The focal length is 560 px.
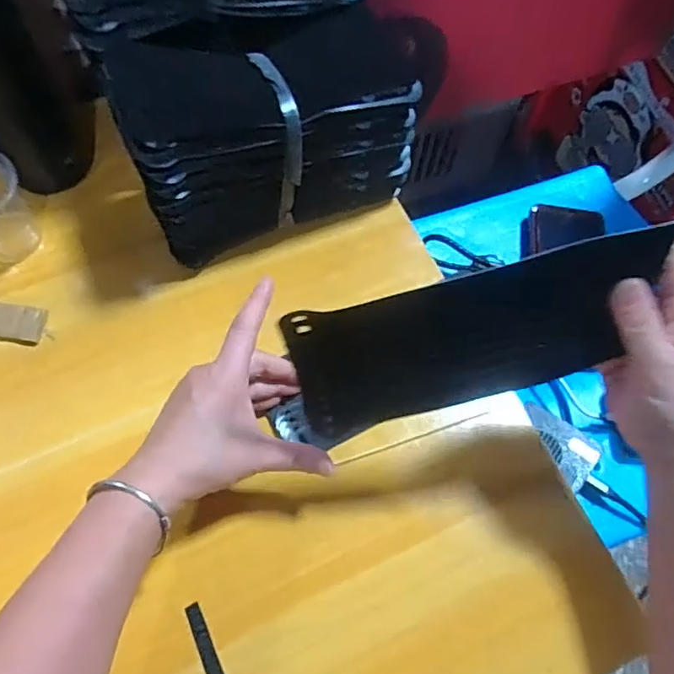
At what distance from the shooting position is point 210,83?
1.474 feet

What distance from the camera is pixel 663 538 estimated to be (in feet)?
1.03

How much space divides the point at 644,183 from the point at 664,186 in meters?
0.32

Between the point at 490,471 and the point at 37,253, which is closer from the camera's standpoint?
the point at 490,471

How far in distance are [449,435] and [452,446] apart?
10 mm

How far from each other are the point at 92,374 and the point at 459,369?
10.45 inches

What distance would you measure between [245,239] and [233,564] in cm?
25.2

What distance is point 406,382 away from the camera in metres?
0.32

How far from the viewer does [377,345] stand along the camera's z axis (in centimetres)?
30.8

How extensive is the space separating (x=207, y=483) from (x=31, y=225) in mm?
289

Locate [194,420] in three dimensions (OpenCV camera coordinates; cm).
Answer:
(-8.5, 5.1, 32.9)

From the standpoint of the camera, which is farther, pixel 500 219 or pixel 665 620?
pixel 500 219

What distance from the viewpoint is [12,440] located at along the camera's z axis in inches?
15.22

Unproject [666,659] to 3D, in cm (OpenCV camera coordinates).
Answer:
(19.3, 18.9, 30.5)

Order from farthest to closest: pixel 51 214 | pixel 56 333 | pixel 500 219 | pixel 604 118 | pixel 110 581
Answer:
pixel 604 118
pixel 500 219
pixel 51 214
pixel 56 333
pixel 110 581

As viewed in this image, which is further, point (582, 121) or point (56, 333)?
point (582, 121)

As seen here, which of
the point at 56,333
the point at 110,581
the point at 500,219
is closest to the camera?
the point at 110,581

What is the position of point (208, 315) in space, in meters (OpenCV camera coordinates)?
(-0.099, -0.014, 0.435)

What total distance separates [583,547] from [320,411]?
220mm

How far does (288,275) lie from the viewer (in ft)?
1.47

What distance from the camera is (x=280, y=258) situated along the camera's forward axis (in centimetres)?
46.5

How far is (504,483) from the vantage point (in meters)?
0.39

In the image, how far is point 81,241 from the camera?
465 millimetres
